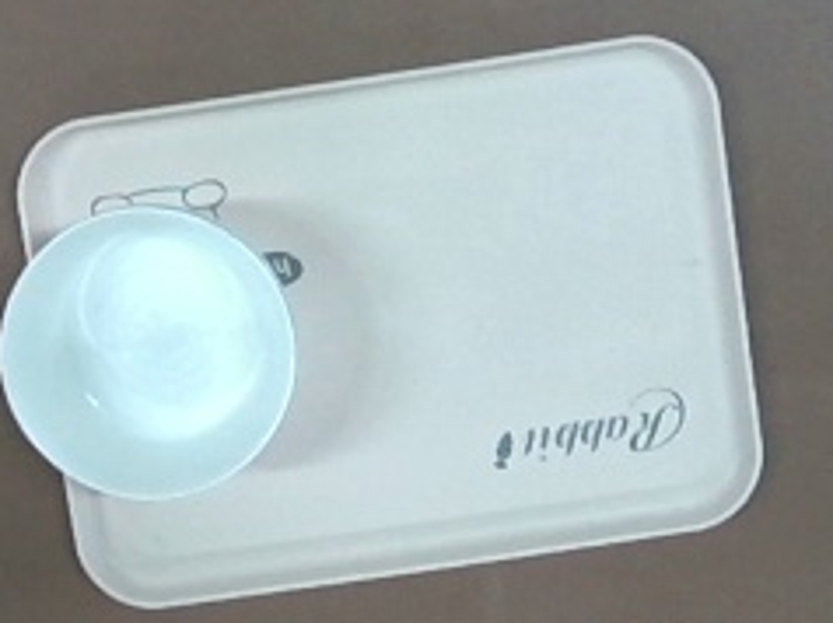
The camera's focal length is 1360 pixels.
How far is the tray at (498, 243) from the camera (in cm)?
61.0
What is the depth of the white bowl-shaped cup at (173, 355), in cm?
55.1
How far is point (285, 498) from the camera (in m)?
0.606
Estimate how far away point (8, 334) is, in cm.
54.6
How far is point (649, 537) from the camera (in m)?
0.606
